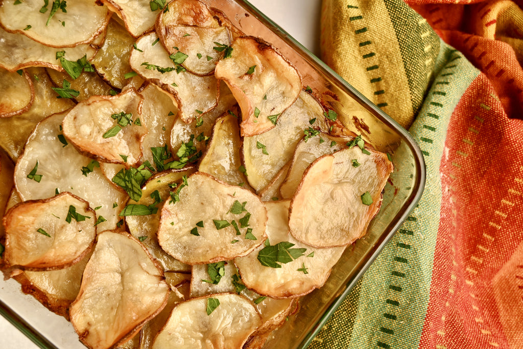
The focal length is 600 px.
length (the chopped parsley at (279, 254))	3 cm
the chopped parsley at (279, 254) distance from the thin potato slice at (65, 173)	12 cm
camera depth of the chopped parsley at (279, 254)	33 cm
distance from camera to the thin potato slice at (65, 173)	31 cm
